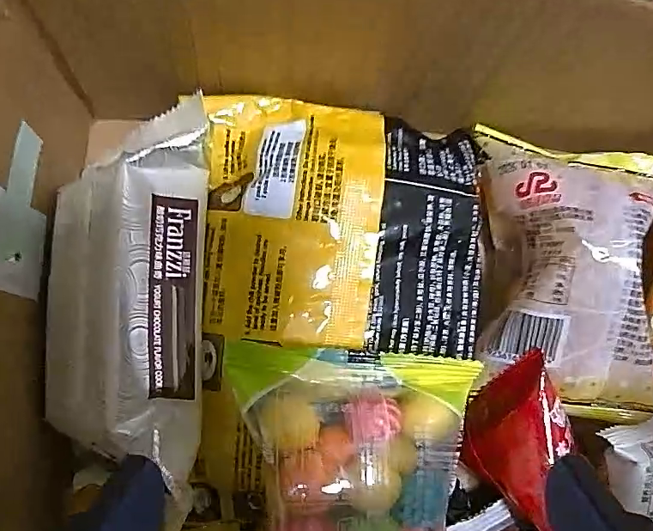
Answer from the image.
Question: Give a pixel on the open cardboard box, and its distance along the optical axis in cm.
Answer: column 350, row 10, 12.3 centimeters

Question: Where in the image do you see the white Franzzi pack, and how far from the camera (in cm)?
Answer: column 134, row 296, 12.9 centimeters

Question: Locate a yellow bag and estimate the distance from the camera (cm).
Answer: column 288, row 227, 14.7 centimeters

